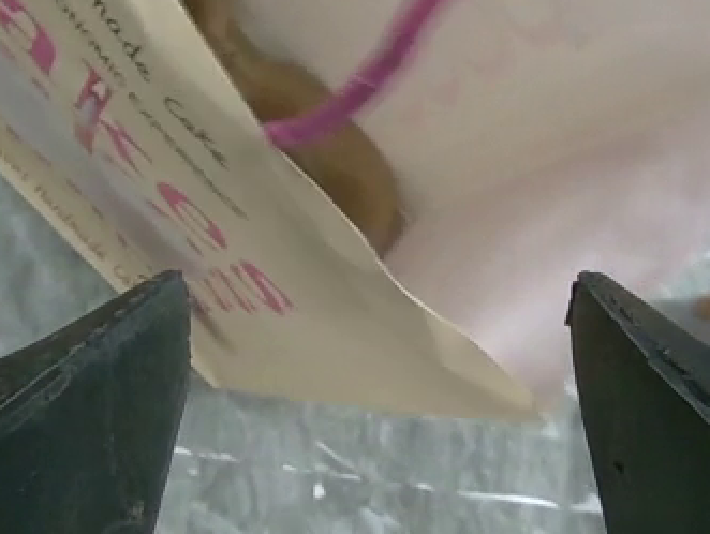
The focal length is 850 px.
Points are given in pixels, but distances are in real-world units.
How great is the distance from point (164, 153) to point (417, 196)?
0.565ft

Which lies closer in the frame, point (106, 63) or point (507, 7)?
point (106, 63)

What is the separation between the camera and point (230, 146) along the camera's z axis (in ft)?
0.543

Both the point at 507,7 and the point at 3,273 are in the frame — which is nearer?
the point at 507,7

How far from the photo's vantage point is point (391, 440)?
43.5 centimetres

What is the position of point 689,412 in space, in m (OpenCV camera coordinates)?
(0.035, 0.015, 0.088)

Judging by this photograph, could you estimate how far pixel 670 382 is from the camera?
9.5 cm

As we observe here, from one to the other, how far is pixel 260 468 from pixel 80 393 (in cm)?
31.5

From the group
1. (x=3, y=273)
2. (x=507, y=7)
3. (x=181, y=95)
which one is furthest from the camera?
(x=3, y=273)

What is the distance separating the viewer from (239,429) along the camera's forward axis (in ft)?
1.338

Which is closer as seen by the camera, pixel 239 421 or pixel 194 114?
pixel 194 114

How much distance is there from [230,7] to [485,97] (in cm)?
13.1

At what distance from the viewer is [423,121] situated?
321 millimetres

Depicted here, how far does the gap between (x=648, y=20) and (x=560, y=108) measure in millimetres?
48

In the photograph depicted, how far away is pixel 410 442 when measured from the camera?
0.438 m

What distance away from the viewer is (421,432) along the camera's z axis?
44.1 cm

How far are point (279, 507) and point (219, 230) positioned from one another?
0.236 metres

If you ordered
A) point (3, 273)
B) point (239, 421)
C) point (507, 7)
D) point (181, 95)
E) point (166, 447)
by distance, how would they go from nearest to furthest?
1. point (166, 447)
2. point (181, 95)
3. point (507, 7)
4. point (3, 273)
5. point (239, 421)

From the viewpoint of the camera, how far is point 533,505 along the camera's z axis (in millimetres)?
461

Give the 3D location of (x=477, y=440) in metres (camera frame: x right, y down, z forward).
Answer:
(0.065, 0.091, 0.452)

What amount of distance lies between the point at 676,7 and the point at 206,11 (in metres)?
0.209

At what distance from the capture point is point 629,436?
0.368 ft

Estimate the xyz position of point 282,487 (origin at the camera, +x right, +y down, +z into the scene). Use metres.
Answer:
(-0.034, 0.104, 0.412)
